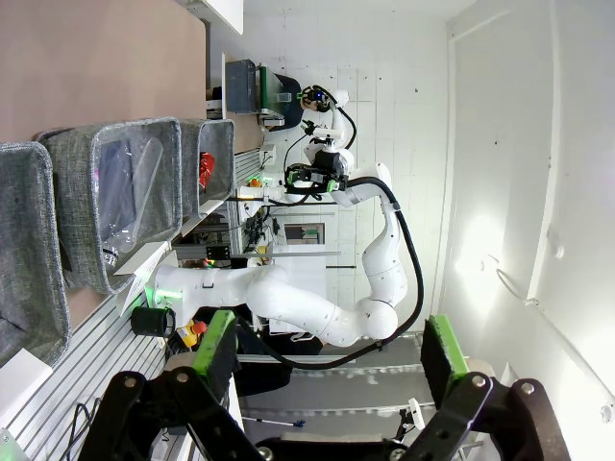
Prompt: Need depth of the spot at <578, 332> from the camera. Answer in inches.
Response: The spot at <578, 332> sits about 65.6 in away.

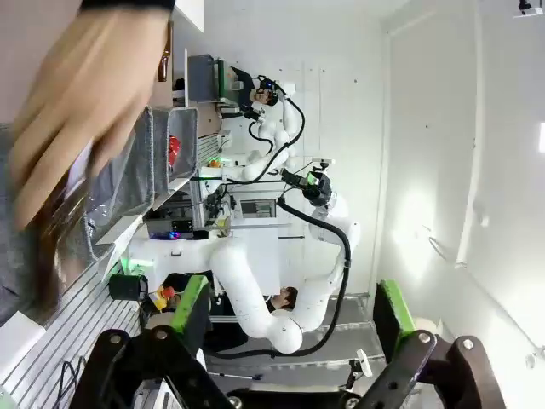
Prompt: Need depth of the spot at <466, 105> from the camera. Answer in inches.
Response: The spot at <466, 105> sits about 83.6 in away.

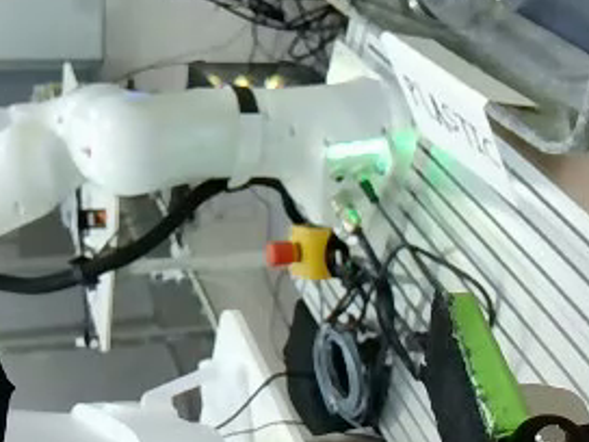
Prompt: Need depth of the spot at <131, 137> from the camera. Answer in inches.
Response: The spot at <131, 137> sits about 32.9 in away.

